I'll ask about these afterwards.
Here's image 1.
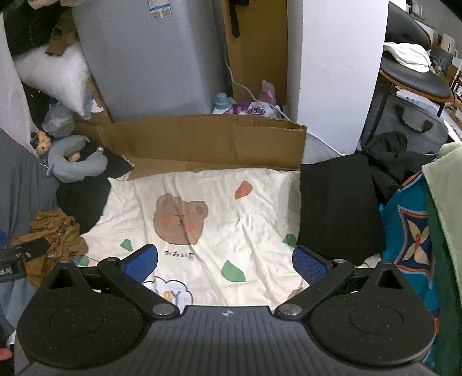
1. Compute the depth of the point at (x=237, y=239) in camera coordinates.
65.4 cm
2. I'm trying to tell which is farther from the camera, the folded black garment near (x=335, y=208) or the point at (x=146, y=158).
the point at (x=146, y=158)
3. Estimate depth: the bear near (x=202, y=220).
70.6 cm
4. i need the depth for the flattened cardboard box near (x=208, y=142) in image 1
79.1 cm
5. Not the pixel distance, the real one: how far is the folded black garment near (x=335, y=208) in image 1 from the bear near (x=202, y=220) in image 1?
42.5 cm
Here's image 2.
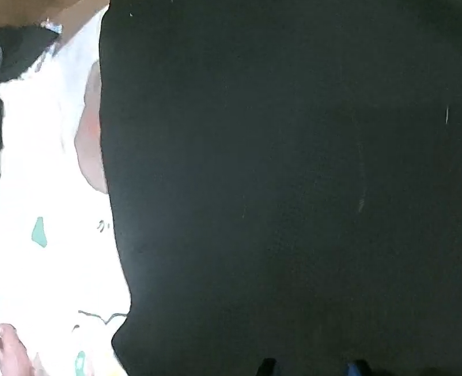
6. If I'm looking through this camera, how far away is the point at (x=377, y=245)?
21.8 cm
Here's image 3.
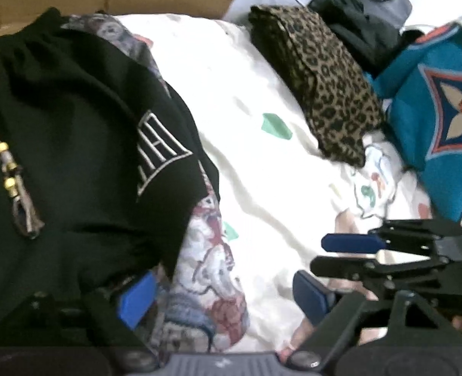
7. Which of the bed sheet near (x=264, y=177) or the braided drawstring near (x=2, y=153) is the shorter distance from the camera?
the braided drawstring
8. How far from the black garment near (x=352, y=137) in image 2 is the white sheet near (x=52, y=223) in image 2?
38.8 cm
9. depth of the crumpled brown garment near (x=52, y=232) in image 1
57.8 cm
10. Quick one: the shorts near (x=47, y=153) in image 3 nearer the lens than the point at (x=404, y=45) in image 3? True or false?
true
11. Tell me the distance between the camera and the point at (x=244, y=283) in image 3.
26.5 cm
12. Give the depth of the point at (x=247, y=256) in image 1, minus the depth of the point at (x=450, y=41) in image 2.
39.5 cm
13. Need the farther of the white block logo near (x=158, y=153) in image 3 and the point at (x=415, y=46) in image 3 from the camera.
the point at (x=415, y=46) in image 3
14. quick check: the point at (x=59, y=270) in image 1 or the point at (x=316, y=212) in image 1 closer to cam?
the point at (x=59, y=270) in image 1
